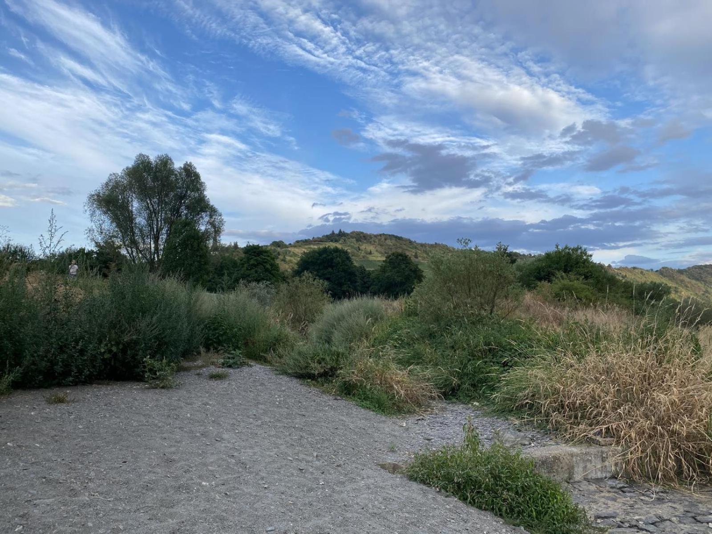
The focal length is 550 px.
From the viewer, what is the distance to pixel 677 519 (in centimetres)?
491

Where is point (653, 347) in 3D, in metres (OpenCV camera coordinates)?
(3.95, 1.06, 7.28)

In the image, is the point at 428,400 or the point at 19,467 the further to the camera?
the point at 428,400

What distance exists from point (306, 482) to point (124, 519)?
1.44 metres

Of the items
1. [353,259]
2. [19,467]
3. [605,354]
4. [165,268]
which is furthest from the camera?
[353,259]

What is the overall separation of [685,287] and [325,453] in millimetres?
29729

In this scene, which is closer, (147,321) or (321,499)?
(321,499)

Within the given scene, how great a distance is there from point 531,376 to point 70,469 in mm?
5666

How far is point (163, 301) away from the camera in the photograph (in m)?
8.16

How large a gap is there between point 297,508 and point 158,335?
4660mm

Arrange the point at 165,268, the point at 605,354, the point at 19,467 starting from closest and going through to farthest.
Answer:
the point at 19,467
the point at 605,354
the point at 165,268

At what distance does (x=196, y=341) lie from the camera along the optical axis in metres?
9.29

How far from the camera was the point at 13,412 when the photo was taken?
527cm

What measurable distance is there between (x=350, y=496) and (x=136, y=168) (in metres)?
40.1

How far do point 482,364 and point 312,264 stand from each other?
26.6 meters

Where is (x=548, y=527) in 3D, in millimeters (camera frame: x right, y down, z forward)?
(1459, 1971, 4156)

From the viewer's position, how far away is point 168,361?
7.91m

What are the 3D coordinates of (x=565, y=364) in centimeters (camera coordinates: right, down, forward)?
(285, 132, 745)

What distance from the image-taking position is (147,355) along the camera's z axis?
7367mm

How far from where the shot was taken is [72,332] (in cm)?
674

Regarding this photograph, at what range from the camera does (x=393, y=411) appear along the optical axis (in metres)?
7.70

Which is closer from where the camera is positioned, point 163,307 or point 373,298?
point 163,307

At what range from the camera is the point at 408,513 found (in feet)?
12.9
